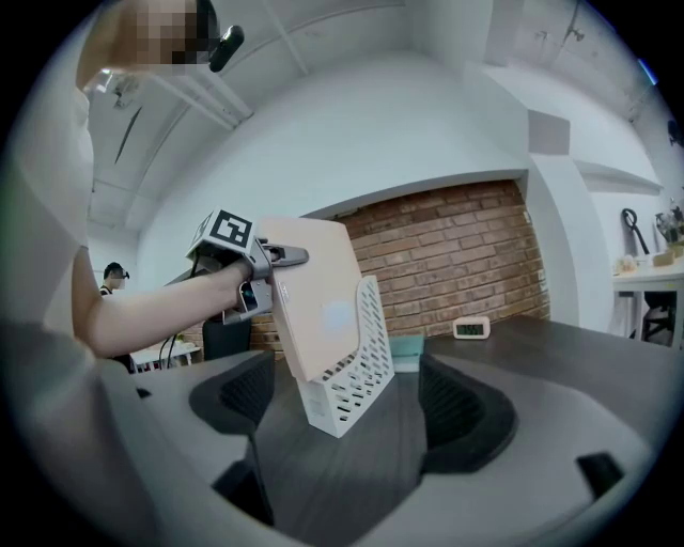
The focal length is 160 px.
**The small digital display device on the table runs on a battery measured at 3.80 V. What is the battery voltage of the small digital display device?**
3.80 V

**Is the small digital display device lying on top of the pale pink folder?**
No, the small digital display device is standing on the dark table.

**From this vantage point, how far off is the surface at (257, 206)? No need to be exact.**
Roughly 0.81 metres

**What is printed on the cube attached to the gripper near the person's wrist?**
Black-and-white square marker patterns

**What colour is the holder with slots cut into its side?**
White

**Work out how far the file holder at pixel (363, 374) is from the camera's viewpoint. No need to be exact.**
Roughly 0.33 metres

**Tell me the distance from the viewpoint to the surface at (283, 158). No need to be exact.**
Roughly 0.80 metres

